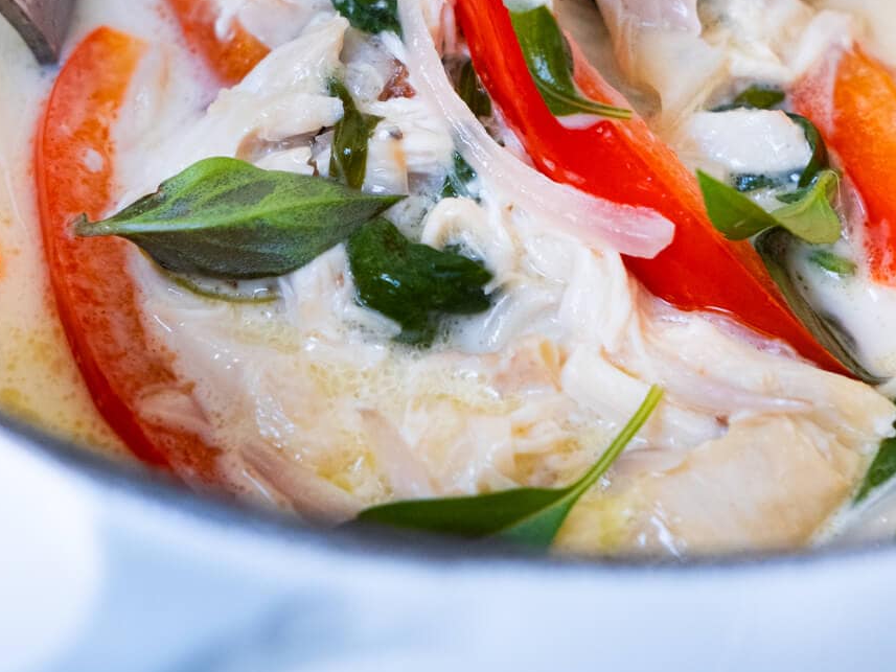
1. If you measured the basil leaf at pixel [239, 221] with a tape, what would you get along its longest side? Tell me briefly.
close to 1.5in
